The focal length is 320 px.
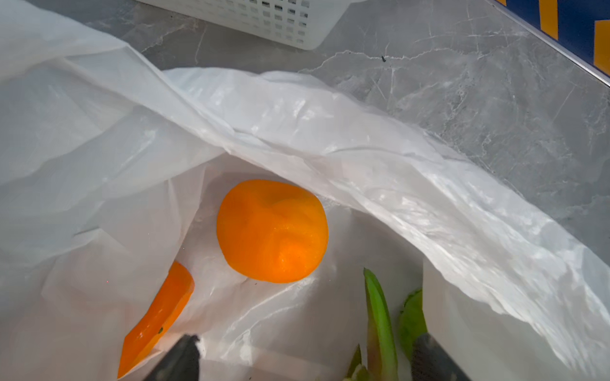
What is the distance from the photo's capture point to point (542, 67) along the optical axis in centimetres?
35.9

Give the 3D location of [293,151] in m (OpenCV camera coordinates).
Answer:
(-0.004, -0.014, 0.121)

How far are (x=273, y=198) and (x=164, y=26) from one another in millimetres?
214

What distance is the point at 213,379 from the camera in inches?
9.12

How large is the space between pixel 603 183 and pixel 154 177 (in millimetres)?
412

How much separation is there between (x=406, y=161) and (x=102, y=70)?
0.354ft

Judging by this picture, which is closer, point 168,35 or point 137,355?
point 137,355

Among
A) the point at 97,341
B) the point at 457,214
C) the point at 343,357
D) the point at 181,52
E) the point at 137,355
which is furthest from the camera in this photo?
the point at 181,52

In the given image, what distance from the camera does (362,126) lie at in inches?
4.70

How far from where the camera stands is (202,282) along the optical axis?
248 millimetres

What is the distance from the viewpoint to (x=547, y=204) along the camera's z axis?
31.0 cm

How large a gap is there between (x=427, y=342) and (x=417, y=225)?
40 mm

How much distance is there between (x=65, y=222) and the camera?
141mm

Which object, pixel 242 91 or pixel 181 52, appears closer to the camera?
pixel 242 91

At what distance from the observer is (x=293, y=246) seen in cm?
20.7

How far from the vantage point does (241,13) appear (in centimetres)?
27.4

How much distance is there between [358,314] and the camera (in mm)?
254

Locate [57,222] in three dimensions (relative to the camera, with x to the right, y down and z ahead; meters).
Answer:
(-0.104, 0.012, 0.139)

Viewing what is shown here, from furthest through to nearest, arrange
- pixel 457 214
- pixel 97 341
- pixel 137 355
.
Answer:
pixel 137 355 → pixel 97 341 → pixel 457 214

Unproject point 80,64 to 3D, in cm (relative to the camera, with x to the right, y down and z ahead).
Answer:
(-7.4, -3.9, 10.6)

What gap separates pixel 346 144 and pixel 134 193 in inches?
4.01

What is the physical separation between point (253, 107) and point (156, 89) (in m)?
0.033
